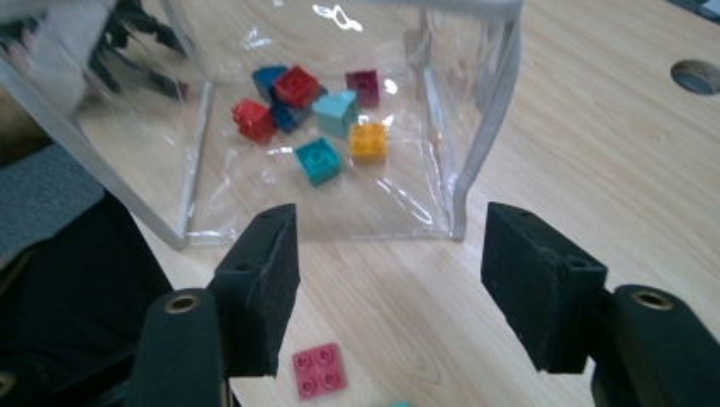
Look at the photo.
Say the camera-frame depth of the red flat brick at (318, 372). ~257 mm
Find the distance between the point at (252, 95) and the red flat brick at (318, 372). ~286 mm
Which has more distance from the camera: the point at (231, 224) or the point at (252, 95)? The point at (252, 95)
